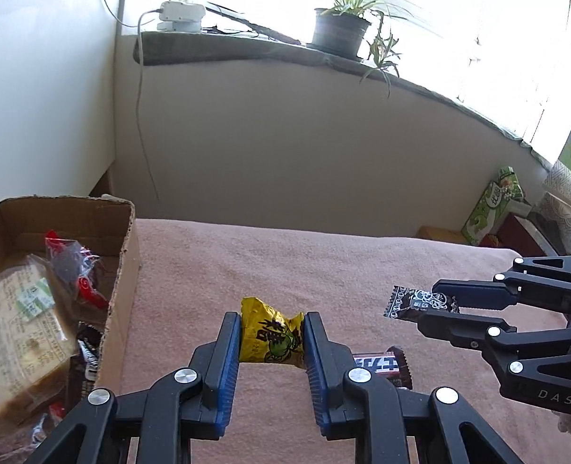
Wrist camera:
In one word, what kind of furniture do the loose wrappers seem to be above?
table
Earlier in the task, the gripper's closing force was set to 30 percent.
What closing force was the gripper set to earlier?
The gripper's closing force was set to 30 percent.
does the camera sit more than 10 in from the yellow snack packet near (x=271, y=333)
No.
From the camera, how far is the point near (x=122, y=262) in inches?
6.3
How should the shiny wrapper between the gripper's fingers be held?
gently, without crushing it
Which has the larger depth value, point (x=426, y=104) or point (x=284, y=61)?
point (x=426, y=104)
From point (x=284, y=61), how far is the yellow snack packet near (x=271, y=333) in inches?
23.9
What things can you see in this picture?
robot grippers, small wrapped packets, an open box, a potted plant
